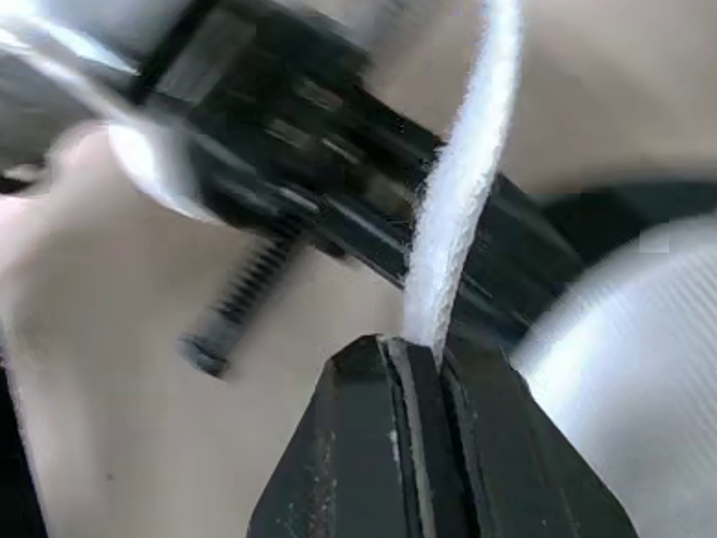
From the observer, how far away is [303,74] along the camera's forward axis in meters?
0.151

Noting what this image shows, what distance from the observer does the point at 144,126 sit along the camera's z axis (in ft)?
0.492

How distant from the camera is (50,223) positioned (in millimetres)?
346

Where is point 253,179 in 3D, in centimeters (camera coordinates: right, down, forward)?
(-2.2, -1.9, 15.2)

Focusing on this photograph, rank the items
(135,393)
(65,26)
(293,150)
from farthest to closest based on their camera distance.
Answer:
1. (135,393)
2. (293,150)
3. (65,26)

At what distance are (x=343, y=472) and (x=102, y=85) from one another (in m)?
0.099

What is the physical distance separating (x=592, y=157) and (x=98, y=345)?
0.684 ft

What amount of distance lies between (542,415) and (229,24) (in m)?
0.102

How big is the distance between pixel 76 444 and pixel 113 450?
0.025 meters

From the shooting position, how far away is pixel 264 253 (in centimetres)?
17.7

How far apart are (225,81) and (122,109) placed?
0.021m

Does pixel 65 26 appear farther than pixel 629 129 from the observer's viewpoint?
No

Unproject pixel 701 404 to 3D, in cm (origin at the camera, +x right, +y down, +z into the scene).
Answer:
(4.6, 1.8, 9.7)

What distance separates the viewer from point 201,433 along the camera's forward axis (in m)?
0.241

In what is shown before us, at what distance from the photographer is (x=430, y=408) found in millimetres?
72

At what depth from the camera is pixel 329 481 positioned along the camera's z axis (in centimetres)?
6.3

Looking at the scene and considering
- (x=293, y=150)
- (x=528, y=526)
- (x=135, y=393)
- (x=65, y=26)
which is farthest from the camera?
(x=135, y=393)

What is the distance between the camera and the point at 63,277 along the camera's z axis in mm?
326

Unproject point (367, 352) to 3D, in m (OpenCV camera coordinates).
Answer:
(0.001, 0.009, 0.079)

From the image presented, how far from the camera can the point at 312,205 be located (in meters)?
0.155

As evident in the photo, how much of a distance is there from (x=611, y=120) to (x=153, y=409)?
182 mm

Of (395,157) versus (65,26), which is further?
(395,157)

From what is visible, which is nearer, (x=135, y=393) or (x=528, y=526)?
(x=528, y=526)
